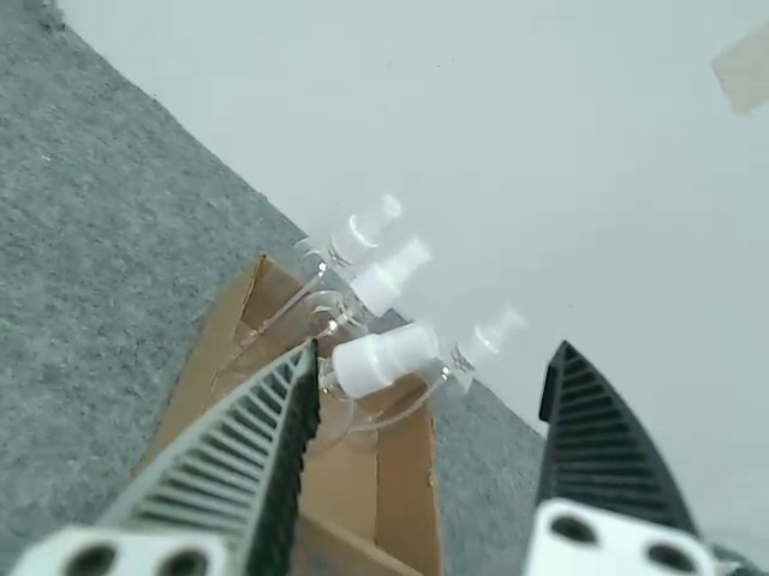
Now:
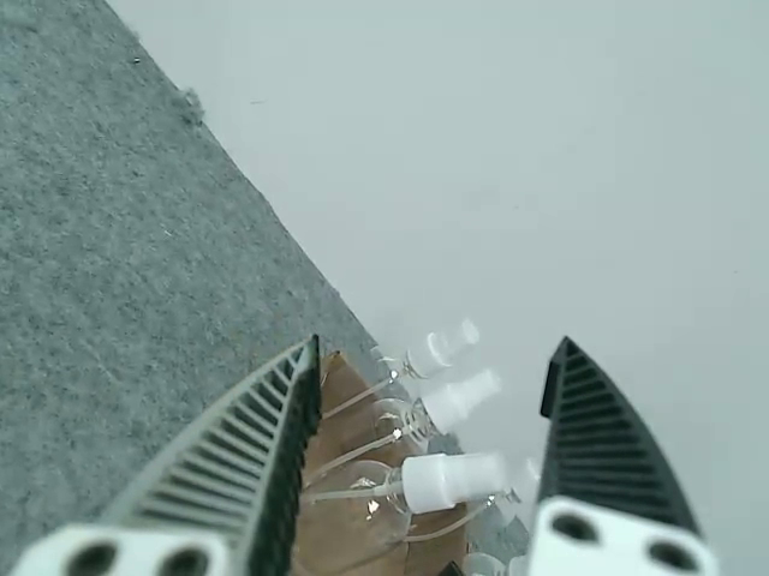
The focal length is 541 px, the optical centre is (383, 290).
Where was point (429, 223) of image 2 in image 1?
[346, 103]
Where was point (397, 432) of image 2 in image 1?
[332, 324]
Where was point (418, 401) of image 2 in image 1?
[349, 289]
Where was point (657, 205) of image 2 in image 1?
[582, 40]
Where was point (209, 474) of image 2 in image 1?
on the gripper
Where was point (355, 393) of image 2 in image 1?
[288, 296]
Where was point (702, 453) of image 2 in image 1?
[652, 291]
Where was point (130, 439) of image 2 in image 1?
[45, 385]
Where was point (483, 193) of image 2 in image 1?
[397, 58]
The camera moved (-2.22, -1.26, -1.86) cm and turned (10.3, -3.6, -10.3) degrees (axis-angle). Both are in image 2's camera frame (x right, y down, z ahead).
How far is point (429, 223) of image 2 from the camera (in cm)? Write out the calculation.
In image 1: (346, 103)
Lens distortion: small
Without the rotation = (346, 103) rotated by (-10.3, 3.6, 10.3) degrees = (405, 206)
Disparity in x = 405 - 429 = -24 px
Pixels from centre = 405 - 383 = 22 px
Depth = (focal length * move right - pixels from centre * move ahead) / disparity = (541 * (-2.22) - 22 * (-1.86)) / (-24) = (-1201.02 - (-40.92)) / (-24) = -1160.1 / (-24) = 48.3 cm
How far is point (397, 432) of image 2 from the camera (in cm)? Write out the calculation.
In image 1: (332, 324)
Lens distortion: small
Without the rotation = (332, 324) rotated by (-10.3, 3.6, 10.3) degrees = (351, 416)
Disparity in x = 351 - 397 = -46 px
Pixels from centre = 351 - 383 = -32 px
Depth = (focal length * move right - pixels from centre * move ahead) / disparity = (541 * (-2.22) - (-32) * (-1.86)) / (-46) = (-1201.02 - 59.52) / (-46) = -1260.54 / (-46) = 27.4 cm
